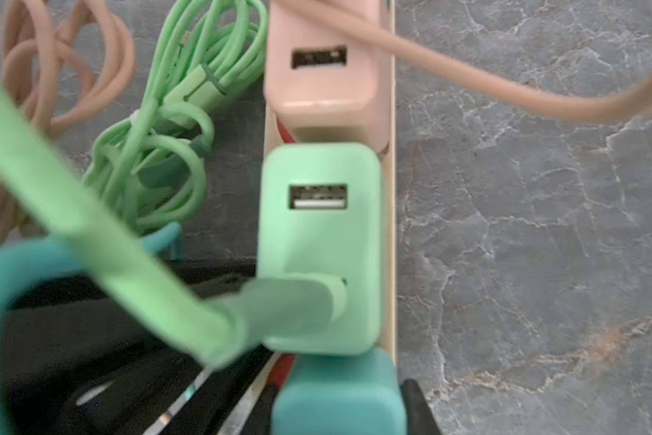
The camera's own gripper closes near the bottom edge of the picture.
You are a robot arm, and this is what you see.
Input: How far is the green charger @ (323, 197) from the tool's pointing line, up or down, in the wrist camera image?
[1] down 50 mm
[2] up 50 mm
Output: [2]
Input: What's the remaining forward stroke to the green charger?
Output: 10 mm
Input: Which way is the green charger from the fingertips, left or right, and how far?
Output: left 3 mm
